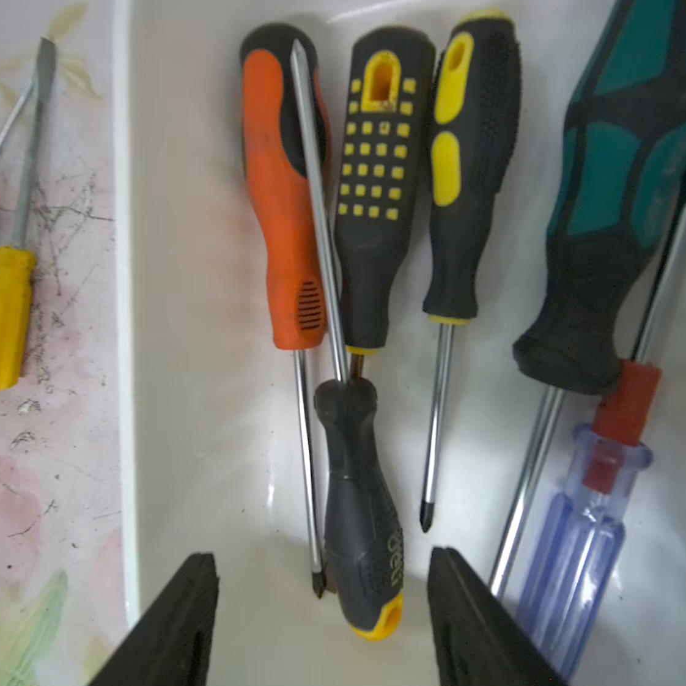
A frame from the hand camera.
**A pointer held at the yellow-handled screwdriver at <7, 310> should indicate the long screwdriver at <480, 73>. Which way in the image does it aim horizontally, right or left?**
right

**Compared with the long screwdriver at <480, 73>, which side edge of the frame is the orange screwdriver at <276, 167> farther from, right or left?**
right

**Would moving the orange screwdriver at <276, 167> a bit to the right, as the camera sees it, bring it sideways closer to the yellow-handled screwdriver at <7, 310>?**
no

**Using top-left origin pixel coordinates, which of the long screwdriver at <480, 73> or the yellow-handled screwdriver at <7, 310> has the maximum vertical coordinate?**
the yellow-handled screwdriver

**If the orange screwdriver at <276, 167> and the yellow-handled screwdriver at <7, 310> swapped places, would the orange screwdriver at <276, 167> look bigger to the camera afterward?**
no

